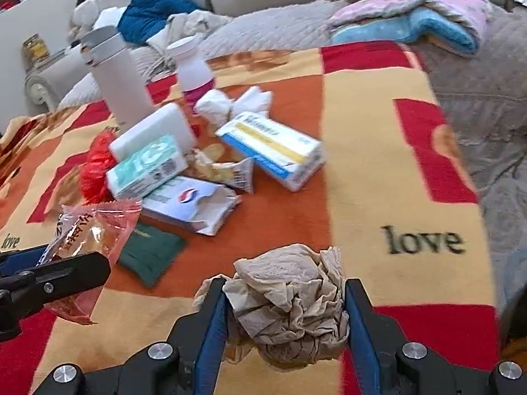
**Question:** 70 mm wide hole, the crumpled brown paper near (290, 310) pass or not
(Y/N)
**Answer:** Y

